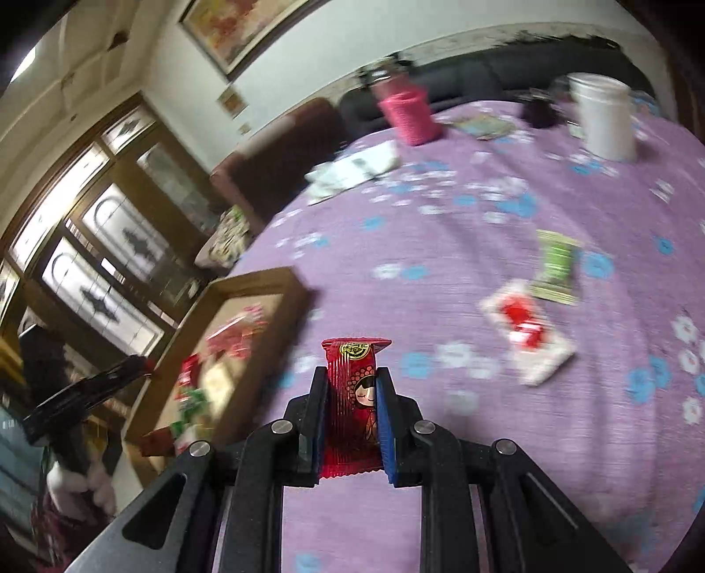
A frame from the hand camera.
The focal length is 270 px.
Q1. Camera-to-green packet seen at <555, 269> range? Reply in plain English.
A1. Roughly 15.0 cm from the viewpoint.

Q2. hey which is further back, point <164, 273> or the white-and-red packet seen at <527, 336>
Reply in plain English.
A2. Point <164, 273> is deeper.

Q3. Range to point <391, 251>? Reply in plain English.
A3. Maybe 27.9 cm.

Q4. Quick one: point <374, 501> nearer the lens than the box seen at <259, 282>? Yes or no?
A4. Yes.

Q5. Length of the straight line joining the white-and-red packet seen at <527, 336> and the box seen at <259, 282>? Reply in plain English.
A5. They're about 30.4 cm apart.

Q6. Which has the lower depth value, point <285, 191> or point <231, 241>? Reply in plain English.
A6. Point <285, 191> sits closer.

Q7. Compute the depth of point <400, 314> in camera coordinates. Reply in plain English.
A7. Close to 22.3 cm.

